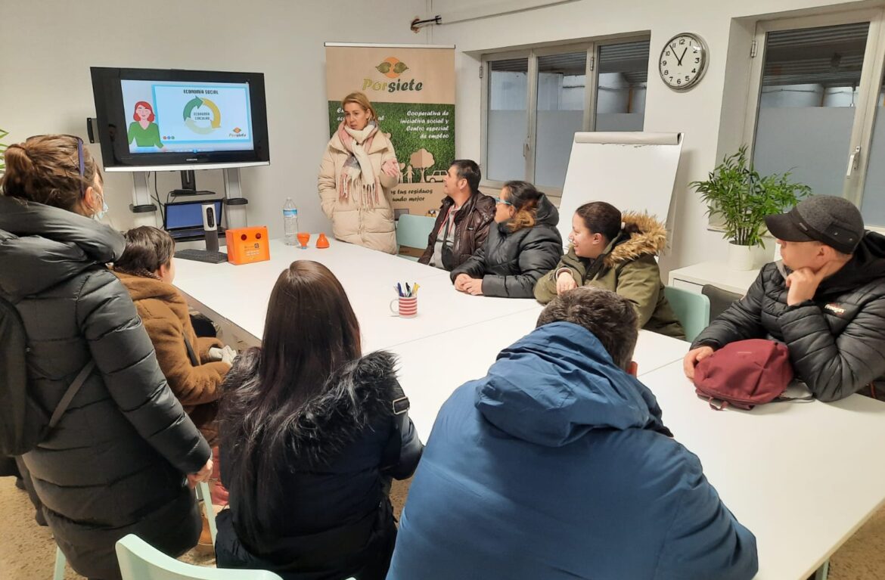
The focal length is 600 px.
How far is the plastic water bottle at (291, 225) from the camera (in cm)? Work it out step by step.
Opposite edges: (289, 199), (290, 245)
Real size: about 31.3 cm
Size in pixels = sqrt((290 - 289)^2 + (245 - 199)^2) = 46 px
Depth = focal length * real size / size in pixels = 600 * 31.3 / 46 = 408.3 cm
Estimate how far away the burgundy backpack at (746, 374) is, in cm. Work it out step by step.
Opposite edges: (692, 377), (793, 377)
Real size: about 28.2 cm
Size in pixels = 793 - 692 = 101 px
Depth = focal length * real size / size in pixels = 600 * 28.2 / 101 = 167.5 cm
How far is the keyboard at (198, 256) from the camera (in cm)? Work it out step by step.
Opposite edges: (175, 254), (227, 258)
Real size: about 30.9 cm
Size in pixels = sqrt((227 - 175)^2 + (258 - 254)^2) = 52 px
Depth = focal length * real size / size in pixels = 600 * 30.9 / 52 = 356.5 cm
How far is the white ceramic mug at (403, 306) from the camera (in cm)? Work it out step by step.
Opposite edges: (389, 307), (417, 307)
Real size: about 11.7 cm
Size in pixels = 417 - 389 = 28 px
Depth = focal length * real size / size in pixels = 600 * 11.7 / 28 = 250.7 cm
